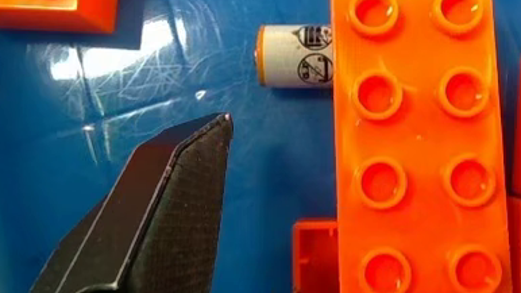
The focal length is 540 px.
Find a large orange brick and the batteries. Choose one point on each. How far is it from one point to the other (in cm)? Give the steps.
Large orange brick: pixel (412, 141), depth ≈ 9.4 cm
Batteries: pixel (293, 56), depth ≈ 11.3 cm
Gap in the image plane ≈ 2.7 cm
Depth gap = 11.3 - 9.4 = 1.9 cm
Distance = √(gap in the image plane² + depth gap²) = √(2.7² + 1.9²) = 3.3 cm
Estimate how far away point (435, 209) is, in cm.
9.2
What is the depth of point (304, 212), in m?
0.117
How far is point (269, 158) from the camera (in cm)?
12.1
